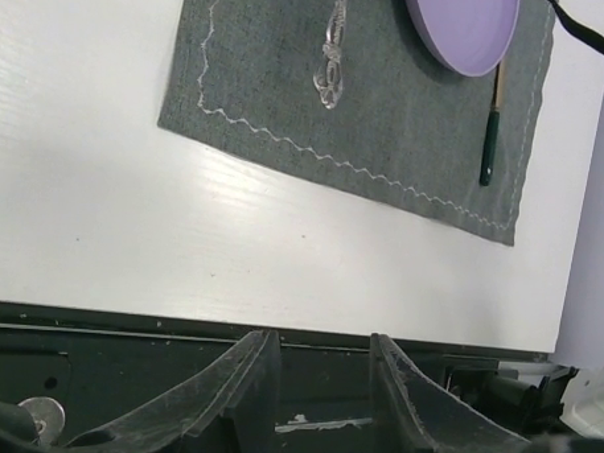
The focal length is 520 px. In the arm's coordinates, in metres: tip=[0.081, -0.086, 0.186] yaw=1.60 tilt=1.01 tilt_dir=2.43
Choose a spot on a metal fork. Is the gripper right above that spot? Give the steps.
Metal fork: pixel (328, 75)
Going straight down, the gripper lands at: (78, 261)
Offset right in the image ≈ 0.190 m
Offset up in the image ≈ 0.115 m
Image right, in the arm's axes = (cos(yaw), sin(yaw)) = (cos(1.60), sin(1.60)) = (-0.029, 1.000)
Image up, in the arm's axes = (-sin(yaw), cos(yaw)) = (-1.000, -0.029)
Move = offset right × image right + offset up × image up = 0.190 × (-0.029, 1.000) + 0.115 × (-1.000, -0.029) = (-0.121, 0.187) m
New position = tip + move = (0.081, -0.086) + (-0.121, 0.187) = (-0.040, 0.101) m
Distance to move = √((-0.121)² + 0.187²) = 0.223 m
Lined up (within 0.02 m)? 0.223 ≥ 0.02, so no
